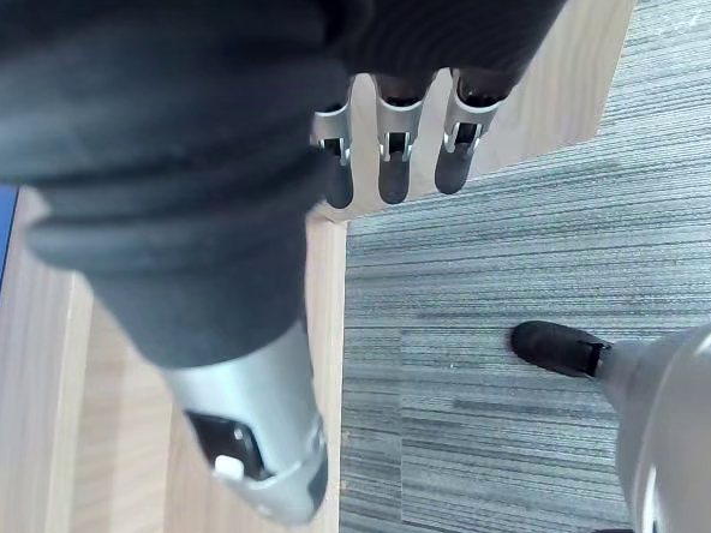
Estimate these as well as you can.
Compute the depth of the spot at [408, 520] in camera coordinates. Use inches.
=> 22.9 in
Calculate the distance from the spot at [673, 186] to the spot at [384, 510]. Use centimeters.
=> 66.6 cm
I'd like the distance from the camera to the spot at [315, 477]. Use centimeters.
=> 8.9 cm
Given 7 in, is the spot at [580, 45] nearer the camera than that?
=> no
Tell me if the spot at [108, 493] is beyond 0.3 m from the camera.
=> yes
